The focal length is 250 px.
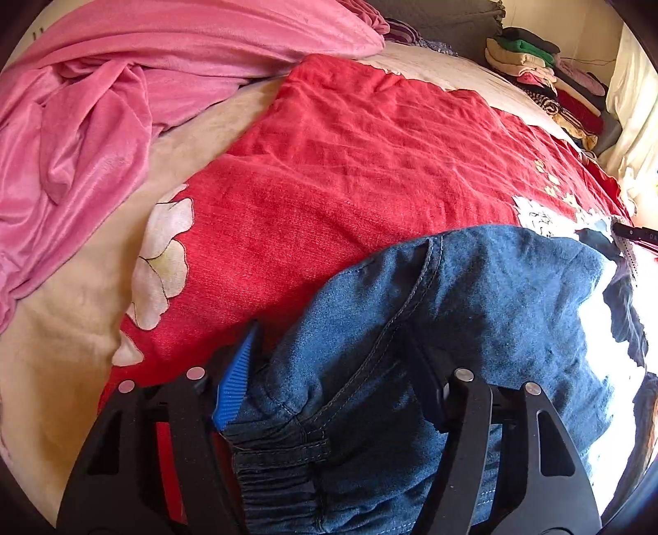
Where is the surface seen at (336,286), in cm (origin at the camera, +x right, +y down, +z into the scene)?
(0.3, 0.8, 9.3)

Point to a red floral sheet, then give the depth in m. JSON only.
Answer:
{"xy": [350, 173], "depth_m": 0.160}

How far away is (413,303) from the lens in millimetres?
96

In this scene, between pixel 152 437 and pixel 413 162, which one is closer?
pixel 152 437

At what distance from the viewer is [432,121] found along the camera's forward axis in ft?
0.848

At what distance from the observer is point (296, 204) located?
0.126 metres

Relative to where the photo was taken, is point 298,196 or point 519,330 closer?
point 519,330

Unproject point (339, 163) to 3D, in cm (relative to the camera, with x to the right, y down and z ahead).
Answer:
(0.8, -7.1, 17.2)

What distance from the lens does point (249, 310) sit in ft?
0.359

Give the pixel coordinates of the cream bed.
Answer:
(54, 329)

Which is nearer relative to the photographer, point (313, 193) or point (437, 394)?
point (437, 394)

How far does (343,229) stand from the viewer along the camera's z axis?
0.125 meters

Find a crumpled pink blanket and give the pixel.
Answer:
[82, 136]

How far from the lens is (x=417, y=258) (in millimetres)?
99

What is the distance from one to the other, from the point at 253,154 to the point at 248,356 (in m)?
0.153

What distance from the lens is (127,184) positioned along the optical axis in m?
0.164

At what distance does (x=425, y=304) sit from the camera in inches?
3.75

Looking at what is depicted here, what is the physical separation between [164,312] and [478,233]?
0.153 m

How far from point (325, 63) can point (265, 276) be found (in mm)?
372

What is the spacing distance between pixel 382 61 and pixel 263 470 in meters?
0.807
